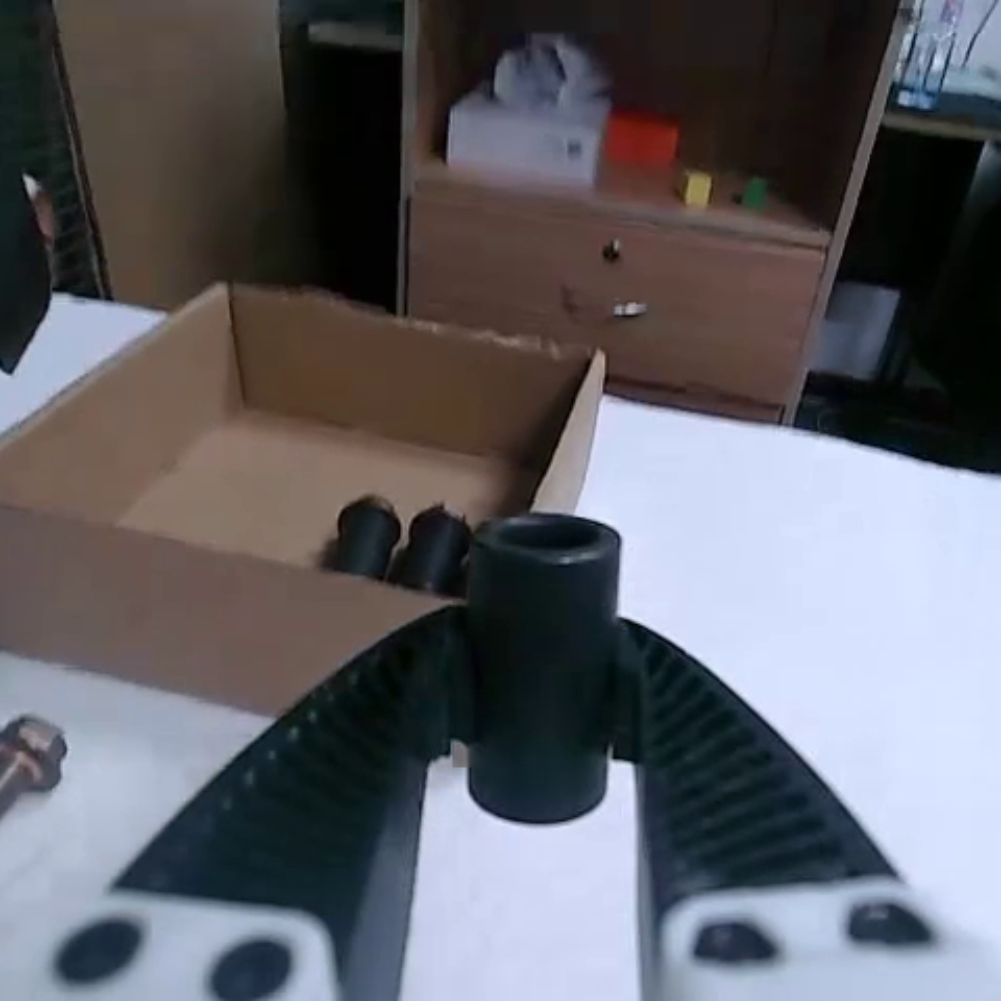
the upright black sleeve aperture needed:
0.02m
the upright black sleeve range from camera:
0.12m
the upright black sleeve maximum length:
0.04m
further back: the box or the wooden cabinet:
the wooden cabinet
